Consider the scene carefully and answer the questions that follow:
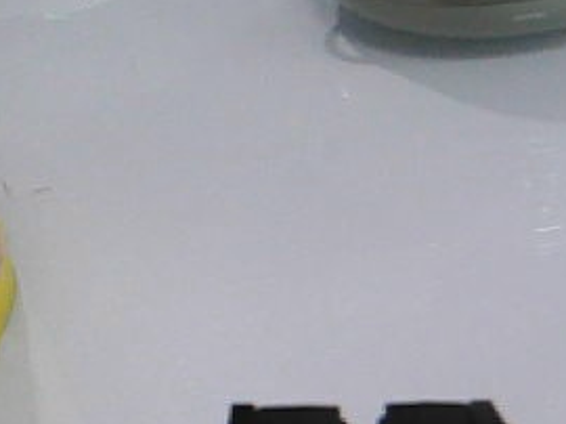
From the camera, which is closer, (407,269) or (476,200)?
(407,269)

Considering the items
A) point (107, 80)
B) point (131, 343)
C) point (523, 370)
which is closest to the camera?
point (523, 370)

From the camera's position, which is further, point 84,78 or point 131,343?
point 84,78

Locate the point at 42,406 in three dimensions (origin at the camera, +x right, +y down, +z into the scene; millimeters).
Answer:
(-94, 76, 416)

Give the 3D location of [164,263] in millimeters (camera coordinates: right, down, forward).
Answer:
(-54, 24, 478)

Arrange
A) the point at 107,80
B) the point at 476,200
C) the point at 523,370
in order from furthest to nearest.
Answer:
the point at 107,80
the point at 476,200
the point at 523,370

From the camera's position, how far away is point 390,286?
42.9 centimetres

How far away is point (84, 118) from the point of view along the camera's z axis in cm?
61.3

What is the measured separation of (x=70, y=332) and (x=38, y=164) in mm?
154

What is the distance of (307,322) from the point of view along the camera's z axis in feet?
1.39

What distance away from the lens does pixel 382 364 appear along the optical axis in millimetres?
392

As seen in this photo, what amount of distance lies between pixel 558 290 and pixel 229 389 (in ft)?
0.45

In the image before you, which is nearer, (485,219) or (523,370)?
(523,370)

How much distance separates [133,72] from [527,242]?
0.31 metres

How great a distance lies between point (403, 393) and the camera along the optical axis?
1.239 ft

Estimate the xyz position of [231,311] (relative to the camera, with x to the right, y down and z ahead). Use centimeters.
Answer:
(-2.2, 4.2, 43.9)

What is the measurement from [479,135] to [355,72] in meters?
0.11

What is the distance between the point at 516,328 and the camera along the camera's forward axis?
39.4cm

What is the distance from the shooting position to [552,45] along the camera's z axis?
58.2 centimetres

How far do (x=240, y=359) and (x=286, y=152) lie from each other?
157 mm

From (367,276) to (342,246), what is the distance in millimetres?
26

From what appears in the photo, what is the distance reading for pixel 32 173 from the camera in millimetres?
570

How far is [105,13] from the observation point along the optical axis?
73.5cm
